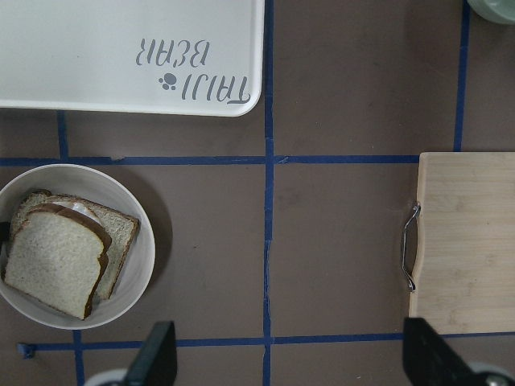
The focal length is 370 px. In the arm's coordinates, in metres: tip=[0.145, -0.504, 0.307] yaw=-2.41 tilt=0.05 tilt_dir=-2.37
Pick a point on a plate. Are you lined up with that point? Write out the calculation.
Plate: pixel (141, 273)
Spot straight below the gripper: (257, 217)
Offset right in the picture ≈ -0.144 m
Offset up in the picture ≈ -0.064 m
Picture right, in the arm's axes = (cos(yaw), sin(yaw)) = (cos(-2.41), sin(-2.41)) = (-0.744, -0.668)
Picture up, in the arm's axes = (-sin(yaw), cos(yaw)) = (0.668, -0.744)
Move = offset right × picture right + offset up × picture up = -0.144 × (-0.744, -0.668) + (-0.064) × (0.668, -0.744) = (0.064, 0.144) m
New position = tip + move = (0.145, -0.504) + (0.064, 0.144) = (0.209, -0.360) m
Length of the move = √(0.064² + 0.144²) = 0.158 m
Lined up (within 0.02 m)? 0.158 ≥ 0.02, so no
